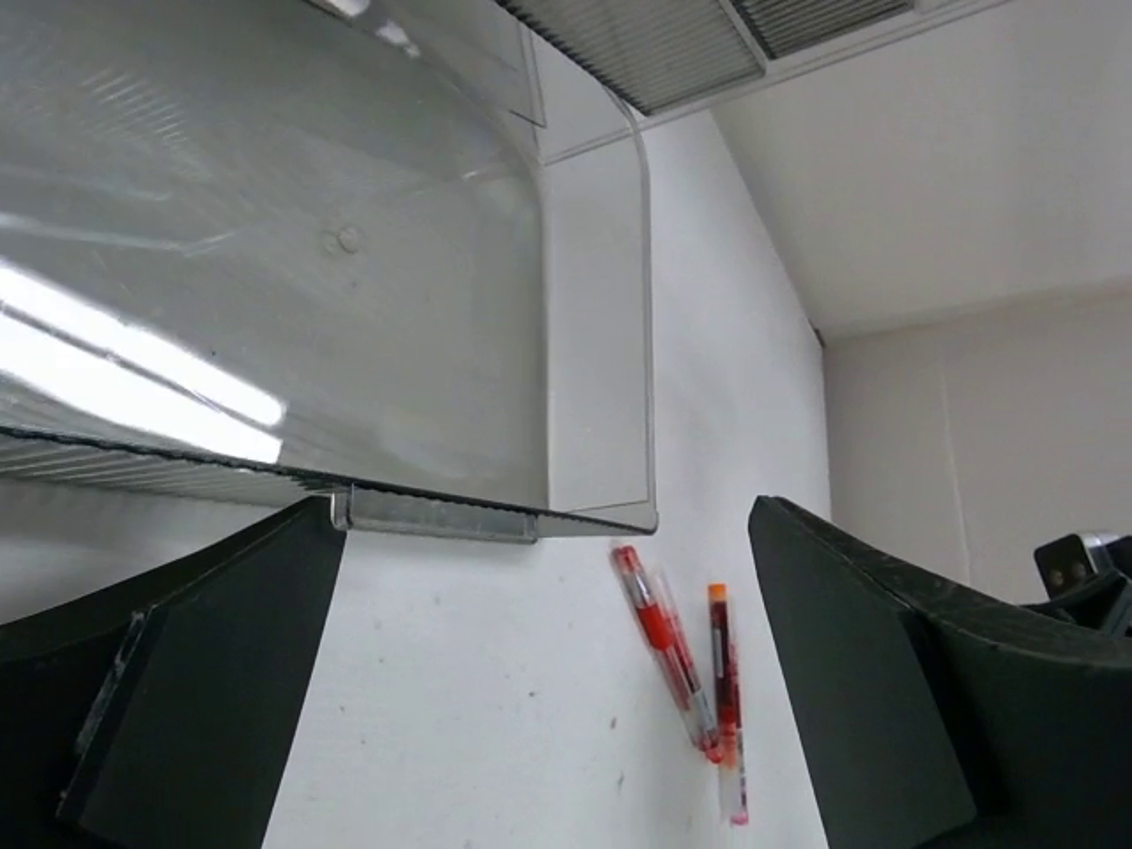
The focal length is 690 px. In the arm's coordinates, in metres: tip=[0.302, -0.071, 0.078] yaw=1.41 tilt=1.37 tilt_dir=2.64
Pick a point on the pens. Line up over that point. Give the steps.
Pens: at (665, 641)
Where the gripper would land: (314, 537)
Gap right in the image ≈ 0.222 m
Gap up in the image ≈ -0.028 m
Image right, in the arm's axes = (cos(yaw), sin(yaw)) = (cos(1.41), sin(1.41)) = (0.160, 0.987)
Image up, in the arm's axes = (-sin(yaw), cos(yaw)) = (-0.987, 0.160)
Move = gap right × image right + gap up × image up = 0.222 × (0.160, 0.987) + (-0.028) × (-0.987, 0.160) = (0.063, 0.215) m
New position = tip + move = (0.302, -0.071) + (0.063, 0.215) = (0.365, 0.144) m
Distance to move = √(0.063² + 0.215²) = 0.224 m
Already lined up (within 0.02 m)? 0.224 ≥ 0.02, so no
